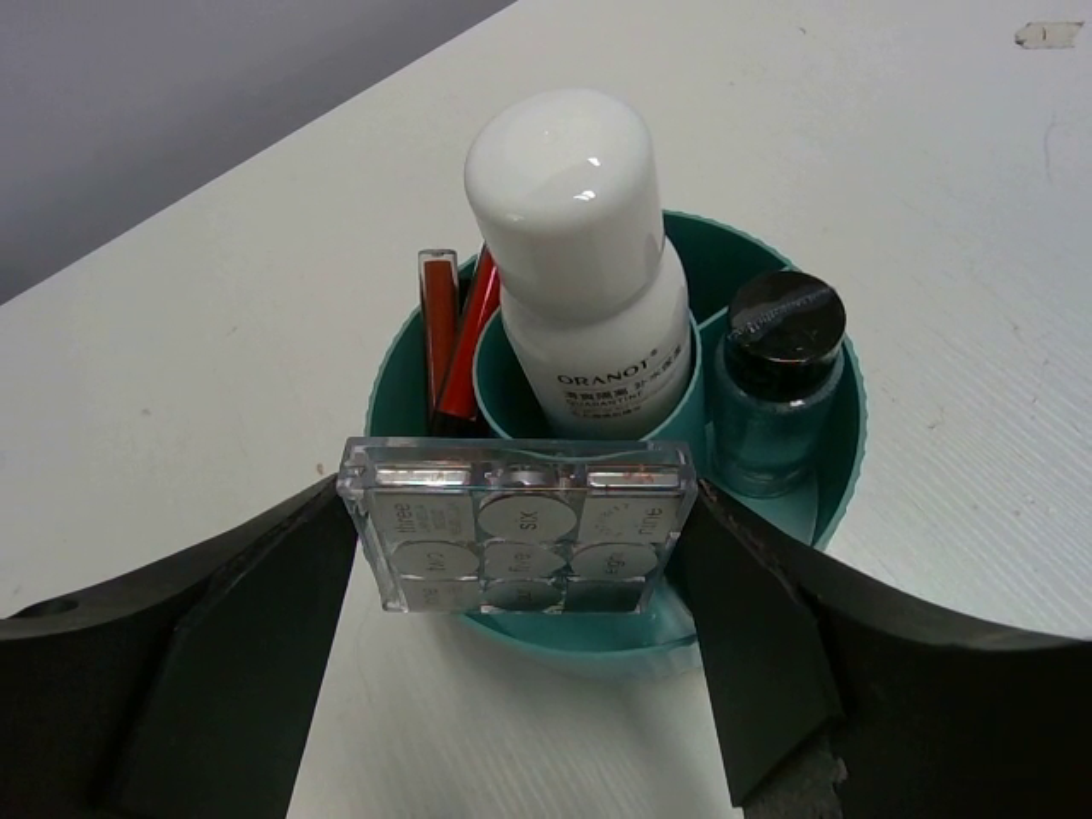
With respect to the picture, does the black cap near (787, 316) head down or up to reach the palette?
Down.
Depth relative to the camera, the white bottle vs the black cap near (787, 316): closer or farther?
Closer.
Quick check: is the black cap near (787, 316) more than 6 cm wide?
No.
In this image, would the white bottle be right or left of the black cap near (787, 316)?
Left.
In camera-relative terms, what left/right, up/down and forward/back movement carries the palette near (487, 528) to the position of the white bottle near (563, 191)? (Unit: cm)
Right by 1.5 cm, up by 6.0 cm, back by 2.1 cm.
